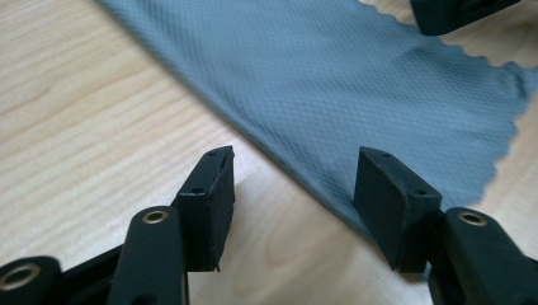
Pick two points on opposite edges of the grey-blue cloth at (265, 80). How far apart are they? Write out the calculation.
Physical span ~ 19.6 cm
Edges: (126, 27), (494, 169)
Span in pixels = sqrt((494 - 126)**2 + (169 - 27)**2) = 394 px
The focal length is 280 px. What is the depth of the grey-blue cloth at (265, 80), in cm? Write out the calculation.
Distance = focal length * physical span / span in pixels = 280 * 19.6 / 394 = 13.9 cm
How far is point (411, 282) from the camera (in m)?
0.094
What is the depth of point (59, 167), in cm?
11.3
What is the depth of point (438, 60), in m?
0.145
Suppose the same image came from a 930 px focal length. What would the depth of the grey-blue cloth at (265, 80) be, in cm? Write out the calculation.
Distance = focal length * physical span / span in pixels = 930 * 19.6 / 394 = 46.3 cm
